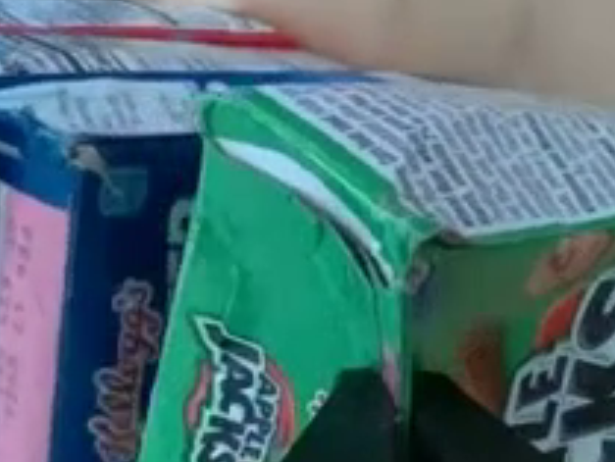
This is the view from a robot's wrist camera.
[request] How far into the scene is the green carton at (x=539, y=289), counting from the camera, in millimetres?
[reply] 104
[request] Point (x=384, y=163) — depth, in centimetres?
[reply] 9.9
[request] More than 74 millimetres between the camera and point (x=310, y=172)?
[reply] Yes.
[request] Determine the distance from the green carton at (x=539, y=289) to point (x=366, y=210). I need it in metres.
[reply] 0.024
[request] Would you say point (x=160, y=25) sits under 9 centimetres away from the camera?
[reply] No.
